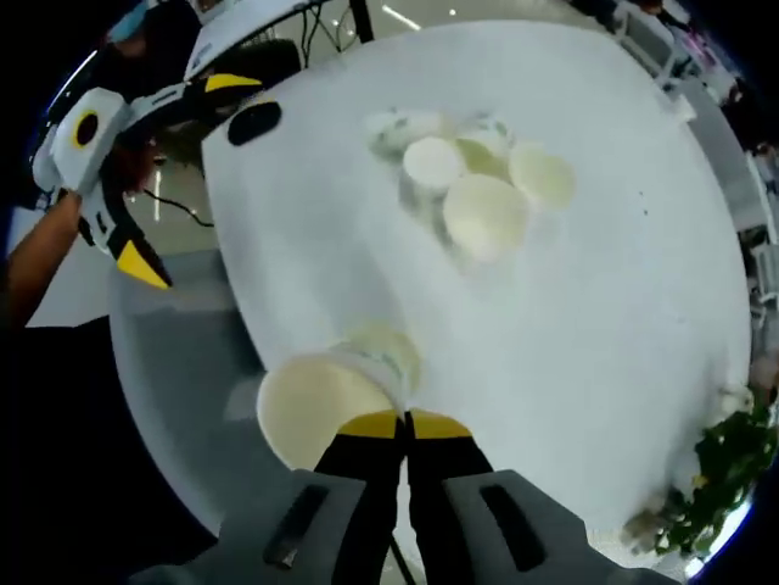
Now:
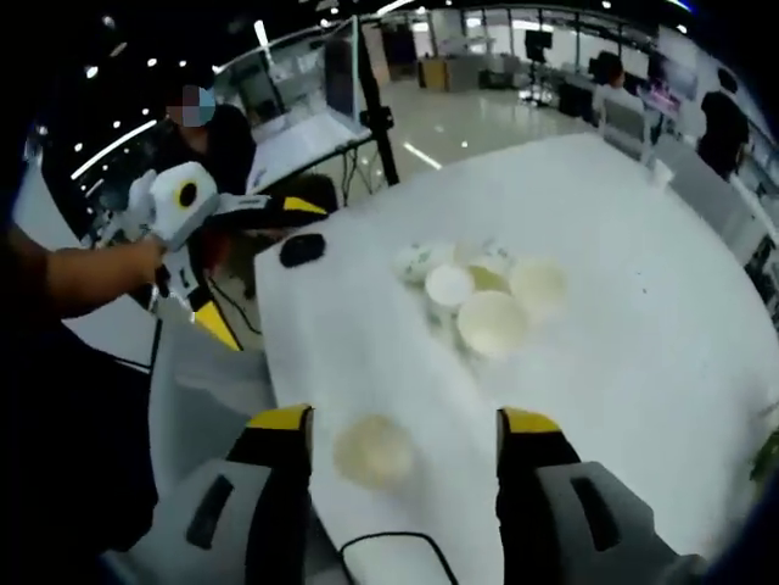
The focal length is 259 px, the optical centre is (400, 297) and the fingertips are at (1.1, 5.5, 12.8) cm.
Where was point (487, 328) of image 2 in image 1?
[477, 219]
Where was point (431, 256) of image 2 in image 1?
[411, 123]
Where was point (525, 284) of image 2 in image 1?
[527, 173]
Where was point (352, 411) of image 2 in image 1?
[314, 307]
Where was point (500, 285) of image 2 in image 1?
[497, 169]
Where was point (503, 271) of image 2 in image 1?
[500, 151]
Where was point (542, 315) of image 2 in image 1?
[545, 214]
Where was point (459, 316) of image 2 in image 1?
[444, 201]
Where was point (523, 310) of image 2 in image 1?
[523, 203]
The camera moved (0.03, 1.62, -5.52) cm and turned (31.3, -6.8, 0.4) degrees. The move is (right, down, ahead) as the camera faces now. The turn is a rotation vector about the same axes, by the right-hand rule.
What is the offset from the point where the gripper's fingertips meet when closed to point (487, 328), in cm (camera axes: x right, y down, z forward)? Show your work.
Same point in image 1: (477, 219)
Lens distortion: too large to triangulate
Depth ≈ 25.4 cm
Right of the camera ≈ 8.8 cm
Down from the camera ≈ 3.2 cm
Offset = (right, down, depth) − fingertips = (8.8, 3.2, 25.4) − (1.1, 5.5, 12.8) = (7.7, -2.3, 12.6) cm
Between the fingers? no
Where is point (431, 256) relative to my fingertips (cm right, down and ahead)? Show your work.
Same point in image 1: (411, 123)
Lens distortion: too large to triangulate
Depth ≈ 35.0 cm
Right of the camera = (x − centre x) × depth / focal length = (431 − 400) × 35.0 / 259 = 4.2 cm
Down from the camera = (y − centre y) × depth / focal length = (256 − 297) × 35.0 / 259 = -5.5 cm
Offset = (right, down, depth) − fingertips = (4.2, -5.5, 35.0) − (1.1, 5.5, 12.8) = (3.1, -11.0, 22.2) cm
Between the fingers? no
